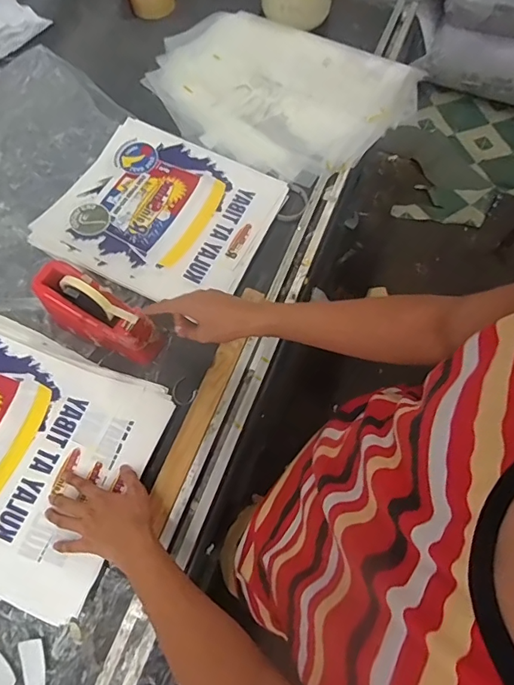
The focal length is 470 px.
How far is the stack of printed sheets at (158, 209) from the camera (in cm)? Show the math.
Edges: (75, 182), (252, 260)
Physical span ≈ 36.8 cm
Apparent span = sqrt((252 - 75)^2 + (260 - 182)^2) = 193 px
Depth = focal length * physical span / apparent span = 470 * 36.8 / 193 = 89.6 cm
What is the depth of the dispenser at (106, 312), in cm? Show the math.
Edges: (35, 275), (156, 357)
Physical span ≈ 23.8 cm
Apparent span = sqrt((156 - 35)^2 + (357 - 275)^2) = 146 px
Depth = focal length * physical span / apparent span = 470 * 23.8 / 146 = 76.6 cm
